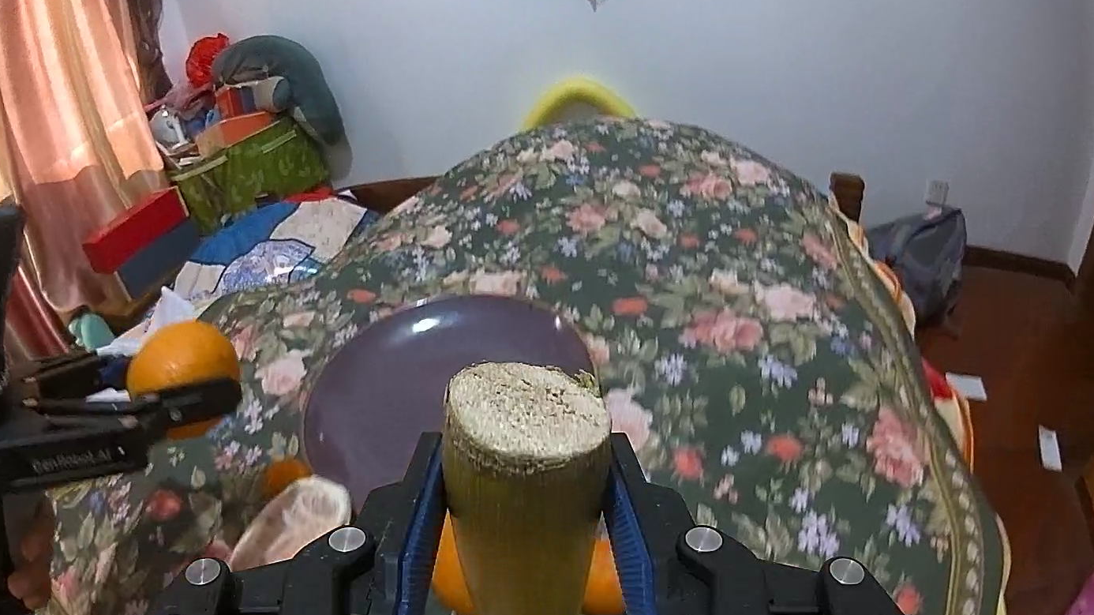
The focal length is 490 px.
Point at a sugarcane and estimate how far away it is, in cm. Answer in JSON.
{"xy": [526, 455], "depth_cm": 8.9}
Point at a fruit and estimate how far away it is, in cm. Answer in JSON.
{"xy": [185, 352], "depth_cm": 18.8}
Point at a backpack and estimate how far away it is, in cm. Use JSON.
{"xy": [926, 245], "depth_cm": 99.1}
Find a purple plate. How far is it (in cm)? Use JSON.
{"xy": [377, 395], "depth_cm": 32.8}
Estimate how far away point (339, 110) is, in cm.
161.2
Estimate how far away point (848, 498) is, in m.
0.22
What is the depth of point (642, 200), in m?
0.52
